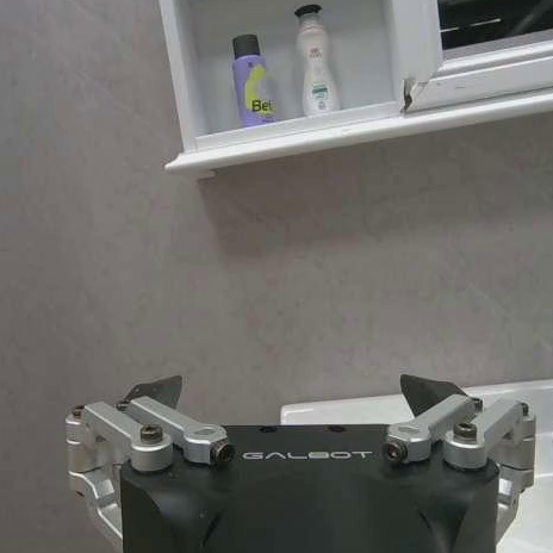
The purple bottle seen at 254,97 is roughly 0.040 meters across.
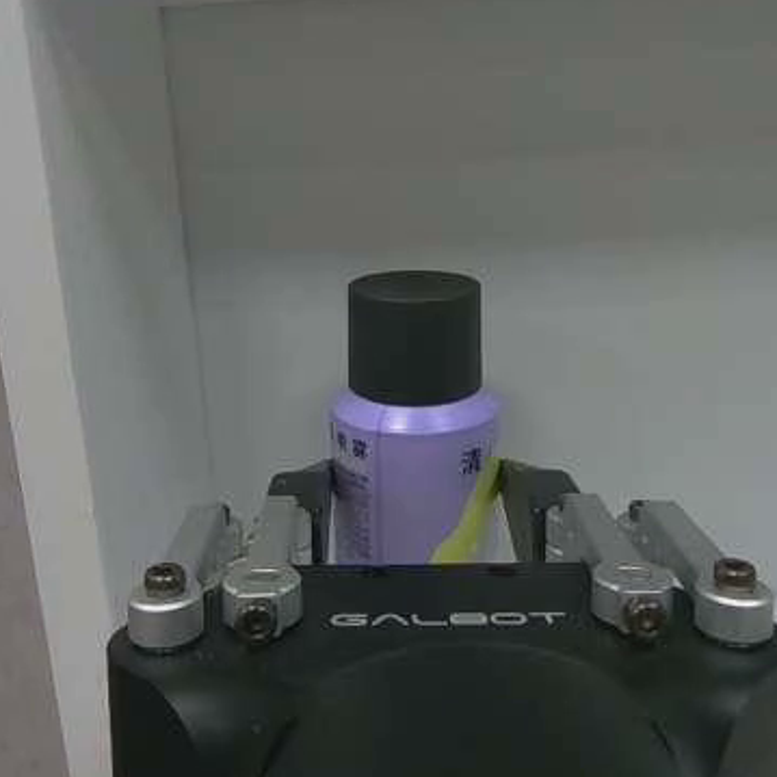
The black cap is roughly 0.033 meters across.
